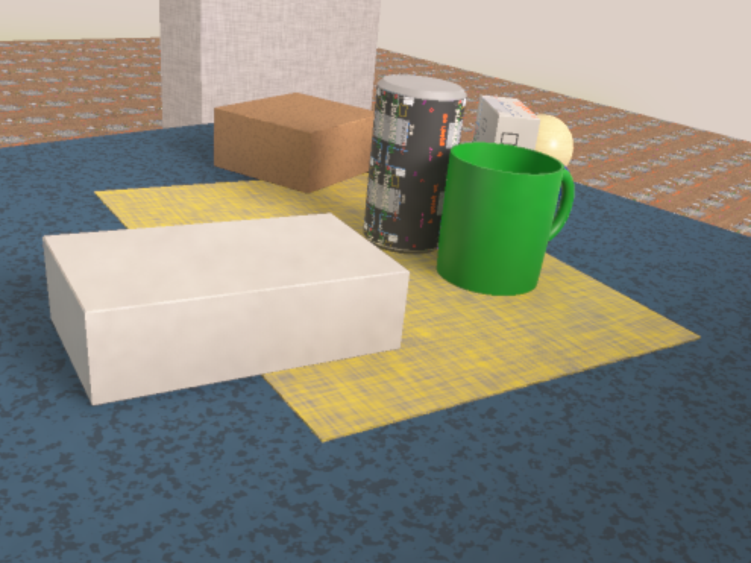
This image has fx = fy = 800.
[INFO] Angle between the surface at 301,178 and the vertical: 0 deg
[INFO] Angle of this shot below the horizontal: 23 deg
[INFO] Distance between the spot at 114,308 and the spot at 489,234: 26.4 centimetres
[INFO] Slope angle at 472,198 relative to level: 90 deg
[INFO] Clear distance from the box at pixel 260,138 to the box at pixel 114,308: 19.4 centimetres
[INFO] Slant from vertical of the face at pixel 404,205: 0 deg
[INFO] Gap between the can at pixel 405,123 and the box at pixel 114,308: 8.1 centimetres
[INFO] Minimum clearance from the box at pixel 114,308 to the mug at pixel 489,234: 8.5 centimetres
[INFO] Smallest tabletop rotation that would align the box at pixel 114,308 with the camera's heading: 58 deg
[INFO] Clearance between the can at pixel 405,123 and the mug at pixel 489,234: 0.9 centimetres
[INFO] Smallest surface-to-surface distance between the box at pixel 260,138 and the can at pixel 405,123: 9.2 centimetres
